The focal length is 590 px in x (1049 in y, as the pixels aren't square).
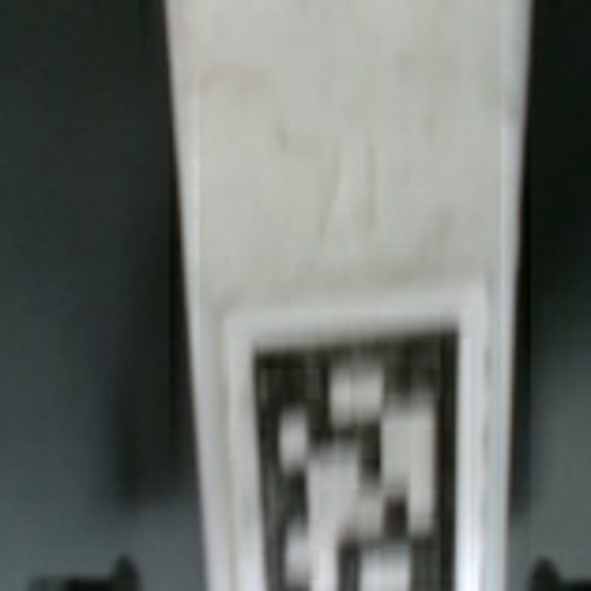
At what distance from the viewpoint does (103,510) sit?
10.5 cm

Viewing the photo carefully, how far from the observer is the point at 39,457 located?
10.3cm

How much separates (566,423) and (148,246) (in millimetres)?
75

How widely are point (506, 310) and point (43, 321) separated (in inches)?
3.04

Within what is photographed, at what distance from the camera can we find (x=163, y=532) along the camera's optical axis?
0.106 m

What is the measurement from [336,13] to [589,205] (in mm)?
47

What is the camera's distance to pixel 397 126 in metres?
0.093

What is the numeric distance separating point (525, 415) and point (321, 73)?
5.0 centimetres

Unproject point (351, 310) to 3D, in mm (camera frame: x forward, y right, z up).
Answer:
(98, 9, -1)

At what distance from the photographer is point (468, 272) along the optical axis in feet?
0.322

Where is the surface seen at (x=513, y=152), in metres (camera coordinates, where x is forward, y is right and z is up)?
(0.096, 0.035, 0.013)

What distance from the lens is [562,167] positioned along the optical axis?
9.8 centimetres

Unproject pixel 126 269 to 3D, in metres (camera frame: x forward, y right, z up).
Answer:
(0.098, -0.028, 0.002)

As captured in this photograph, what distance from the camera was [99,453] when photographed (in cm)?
10.3

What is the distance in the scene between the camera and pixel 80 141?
9.4 cm

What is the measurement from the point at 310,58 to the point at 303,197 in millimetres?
12

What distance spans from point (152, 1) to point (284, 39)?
0.80 inches

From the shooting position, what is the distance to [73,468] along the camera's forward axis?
0.339 ft
